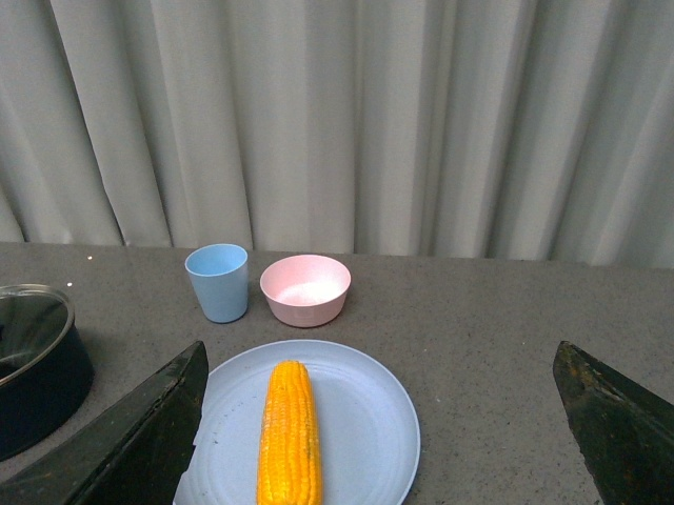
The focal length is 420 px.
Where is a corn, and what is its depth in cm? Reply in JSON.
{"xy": [289, 463], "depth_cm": 32.2}
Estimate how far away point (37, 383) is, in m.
0.378
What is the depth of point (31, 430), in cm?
39.0
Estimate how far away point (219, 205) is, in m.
0.667
